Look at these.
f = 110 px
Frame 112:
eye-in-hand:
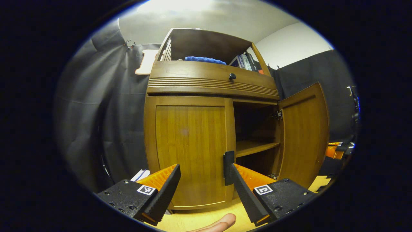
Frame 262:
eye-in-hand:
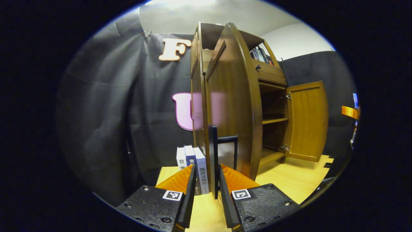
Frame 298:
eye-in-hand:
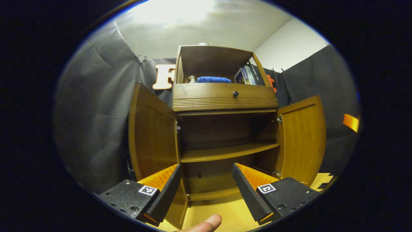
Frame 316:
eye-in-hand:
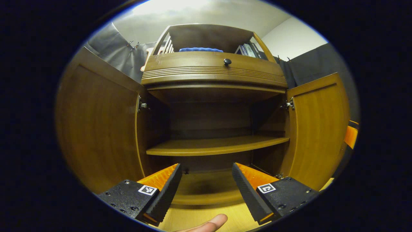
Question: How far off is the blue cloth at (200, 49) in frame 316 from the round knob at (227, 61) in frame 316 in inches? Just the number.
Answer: 5.6

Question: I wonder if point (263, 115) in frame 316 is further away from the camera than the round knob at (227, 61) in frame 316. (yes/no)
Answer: yes

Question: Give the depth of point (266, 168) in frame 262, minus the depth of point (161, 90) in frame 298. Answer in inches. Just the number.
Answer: -9.1

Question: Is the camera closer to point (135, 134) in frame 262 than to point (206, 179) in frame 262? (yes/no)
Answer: no

